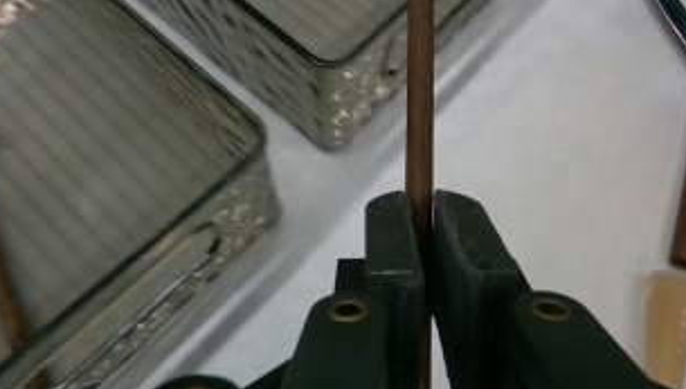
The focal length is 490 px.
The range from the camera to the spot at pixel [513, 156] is 0.249 m.
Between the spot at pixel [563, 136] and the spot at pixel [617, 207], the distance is 0.046 m.
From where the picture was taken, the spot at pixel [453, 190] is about 0.243 m away.
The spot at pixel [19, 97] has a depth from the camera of 0.258 m.
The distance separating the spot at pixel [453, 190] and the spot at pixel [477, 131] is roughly 0.037 m.
